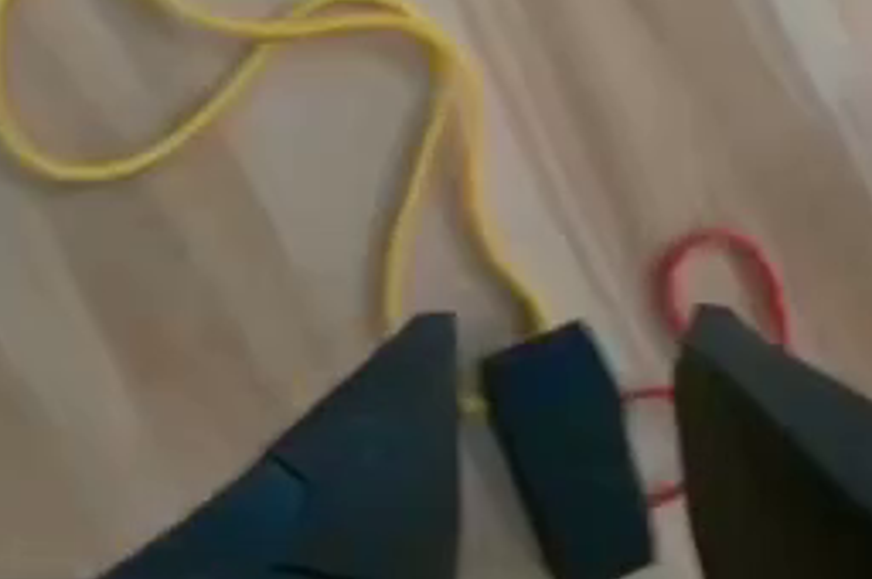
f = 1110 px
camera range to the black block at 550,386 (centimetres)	20.7
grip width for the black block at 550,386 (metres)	0.023
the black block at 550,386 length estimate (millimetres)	49
